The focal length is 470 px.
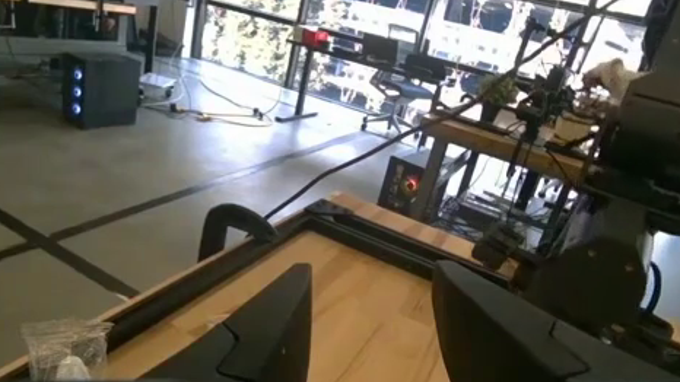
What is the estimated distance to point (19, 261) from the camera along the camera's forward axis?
189.2 cm

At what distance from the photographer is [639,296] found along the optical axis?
317 mm

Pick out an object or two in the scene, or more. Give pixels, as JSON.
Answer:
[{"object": "small clear cup", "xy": [62, 346]}]

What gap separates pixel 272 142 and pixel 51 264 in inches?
91.64

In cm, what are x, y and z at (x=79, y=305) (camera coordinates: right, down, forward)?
(-97.2, 42.7, 173.7)

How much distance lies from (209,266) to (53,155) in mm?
2857

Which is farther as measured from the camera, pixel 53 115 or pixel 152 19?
pixel 152 19

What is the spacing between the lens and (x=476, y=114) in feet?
7.415

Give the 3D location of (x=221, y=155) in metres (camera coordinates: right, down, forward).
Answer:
(-0.886, -0.266, 3.503)

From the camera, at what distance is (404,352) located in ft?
1.645

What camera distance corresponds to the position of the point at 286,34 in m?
5.081

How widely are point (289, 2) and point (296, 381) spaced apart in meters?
5.370

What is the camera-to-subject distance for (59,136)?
316.0cm

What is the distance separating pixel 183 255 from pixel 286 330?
226.6 centimetres

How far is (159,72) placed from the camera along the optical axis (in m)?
4.837

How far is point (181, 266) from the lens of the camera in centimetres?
210.9

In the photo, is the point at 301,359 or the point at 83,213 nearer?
the point at 301,359

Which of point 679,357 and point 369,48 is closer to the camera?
point 679,357
